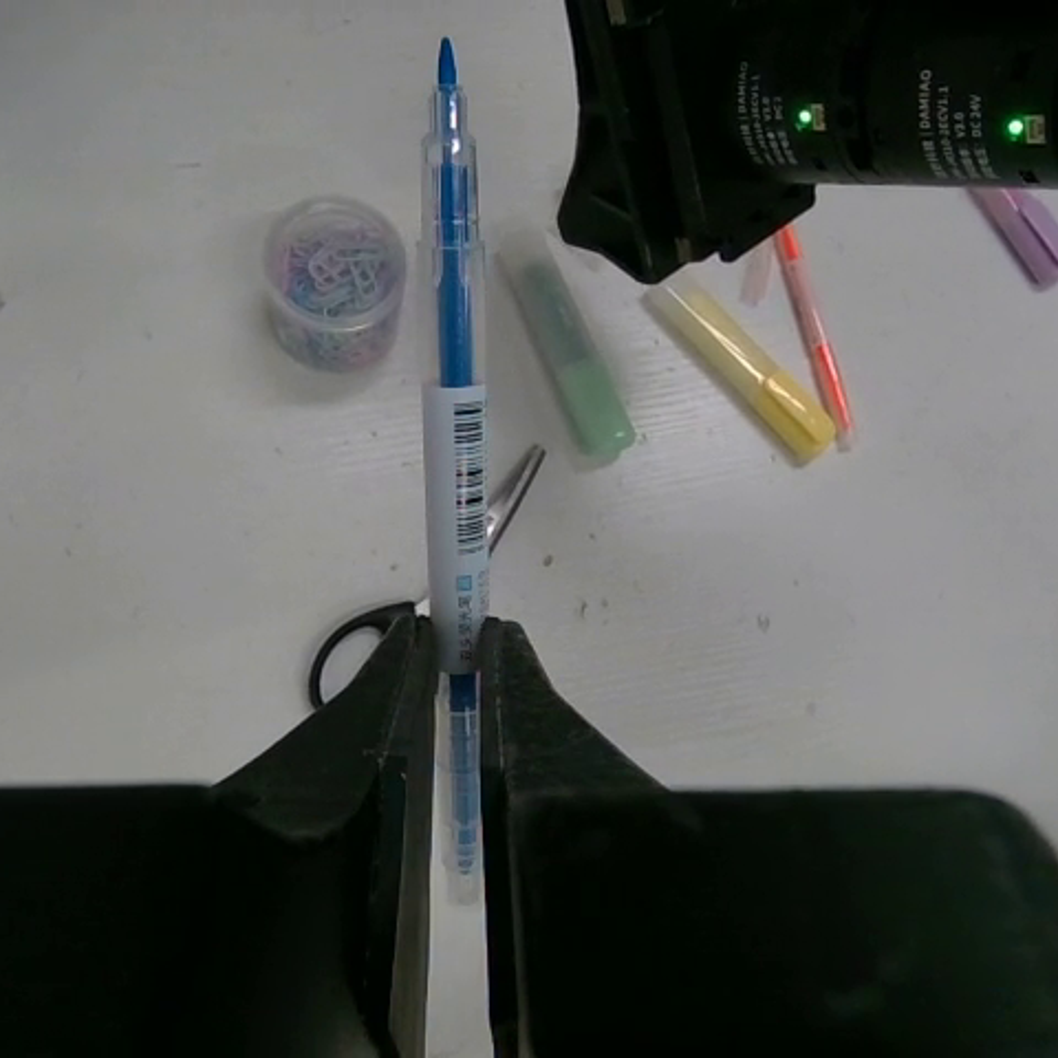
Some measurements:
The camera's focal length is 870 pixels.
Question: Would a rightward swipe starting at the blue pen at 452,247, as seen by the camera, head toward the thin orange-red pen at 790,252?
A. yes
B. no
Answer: A

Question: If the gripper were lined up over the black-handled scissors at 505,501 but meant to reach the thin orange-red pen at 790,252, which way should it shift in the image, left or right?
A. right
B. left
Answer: A

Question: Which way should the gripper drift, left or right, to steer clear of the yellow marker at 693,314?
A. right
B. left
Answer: B

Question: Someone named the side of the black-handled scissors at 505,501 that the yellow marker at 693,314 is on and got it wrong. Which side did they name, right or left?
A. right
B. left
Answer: B

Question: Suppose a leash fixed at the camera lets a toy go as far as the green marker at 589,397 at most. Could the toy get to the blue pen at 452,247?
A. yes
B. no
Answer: A

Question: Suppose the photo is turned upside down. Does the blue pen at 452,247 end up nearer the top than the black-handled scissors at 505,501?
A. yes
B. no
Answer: B

